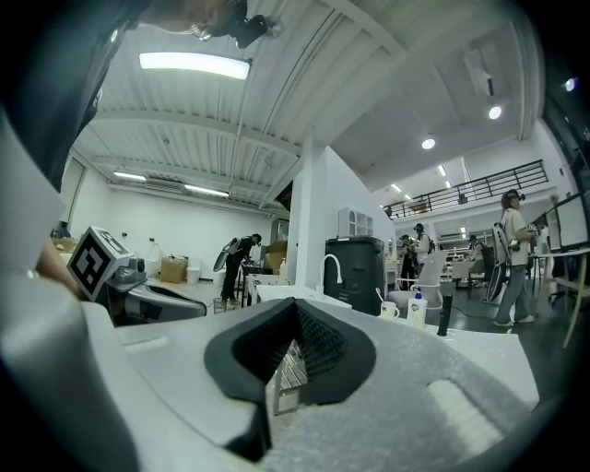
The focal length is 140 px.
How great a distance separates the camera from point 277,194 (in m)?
3.387

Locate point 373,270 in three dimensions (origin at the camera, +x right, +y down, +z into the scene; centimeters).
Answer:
(73.1, 36.1, 117.4)

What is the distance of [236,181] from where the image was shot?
10.481ft

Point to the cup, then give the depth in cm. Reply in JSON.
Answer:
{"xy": [390, 310], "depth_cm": 55.9}

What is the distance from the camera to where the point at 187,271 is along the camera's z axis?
338.8 cm

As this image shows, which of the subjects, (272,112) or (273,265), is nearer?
(272,112)

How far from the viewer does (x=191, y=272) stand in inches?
134.41

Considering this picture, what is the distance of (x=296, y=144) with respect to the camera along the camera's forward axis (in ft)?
6.777

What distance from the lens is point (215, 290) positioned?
10.521 feet

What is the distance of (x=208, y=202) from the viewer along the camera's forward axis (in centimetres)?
403.3

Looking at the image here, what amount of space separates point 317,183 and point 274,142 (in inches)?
41.01

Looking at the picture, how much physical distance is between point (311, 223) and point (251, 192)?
119.94 inches

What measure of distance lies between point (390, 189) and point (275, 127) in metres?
6.601

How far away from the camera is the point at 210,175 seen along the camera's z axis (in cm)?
296.6

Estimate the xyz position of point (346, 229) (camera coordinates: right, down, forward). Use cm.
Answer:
(102.4, -5.6, 270.8)

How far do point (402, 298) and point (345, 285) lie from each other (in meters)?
0.558

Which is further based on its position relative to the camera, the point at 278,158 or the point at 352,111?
the point at 278,158

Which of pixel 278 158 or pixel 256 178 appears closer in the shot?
pixel 278 158
